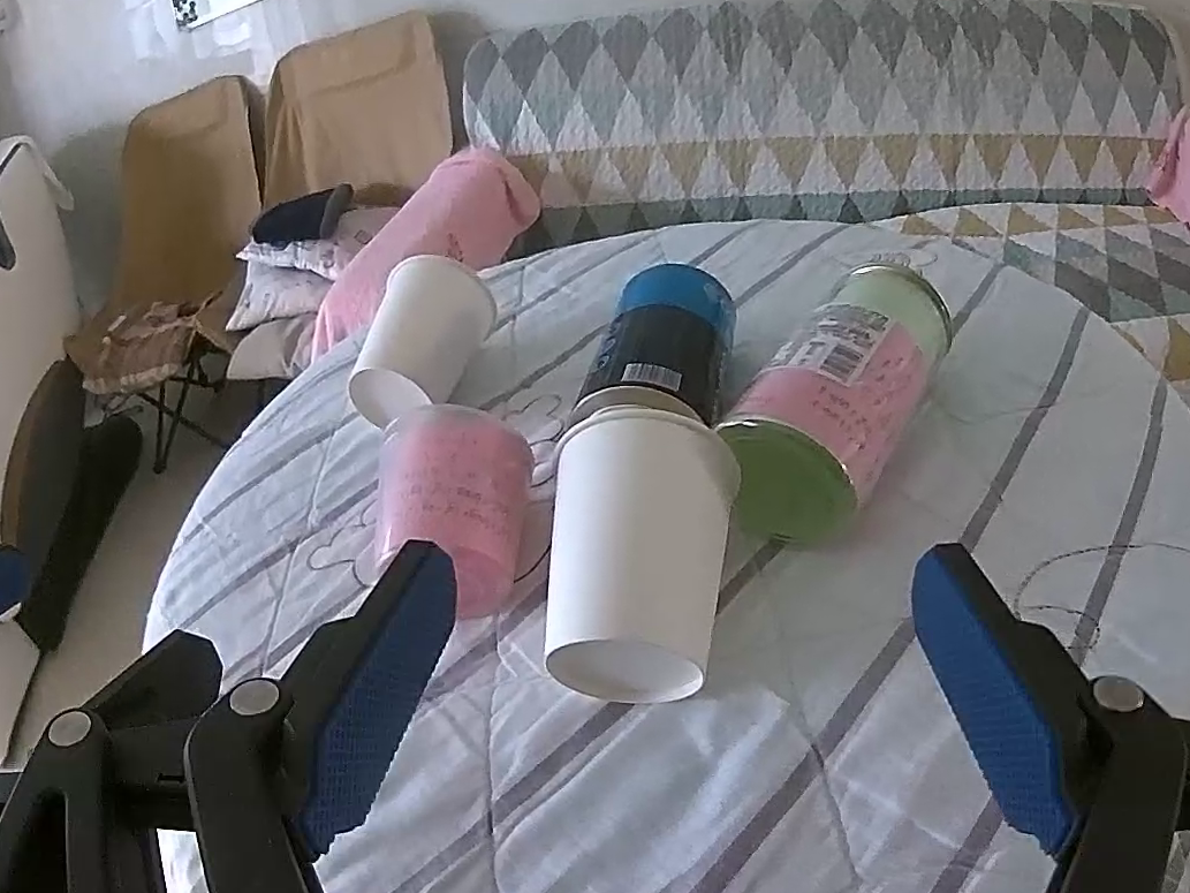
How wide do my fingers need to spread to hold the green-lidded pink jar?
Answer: For the green-lidded pink jar, the width is 6.1 centimetres.
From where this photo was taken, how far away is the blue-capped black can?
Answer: The blue-capped black can sits 31.4 centimetres from the camera.
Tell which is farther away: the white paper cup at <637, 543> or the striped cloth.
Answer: Looking at the white paper cup at <637, 543> and the striped cloth, the one further back is the white paper cup.
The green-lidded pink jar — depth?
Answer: The depth of the green-lidded pink jar is 25.8 centimetres.
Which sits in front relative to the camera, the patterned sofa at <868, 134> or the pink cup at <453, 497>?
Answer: In this photo, of the patterned sofa and the pink cup at <453, 497>, the one closer to the camera is the pink cup.
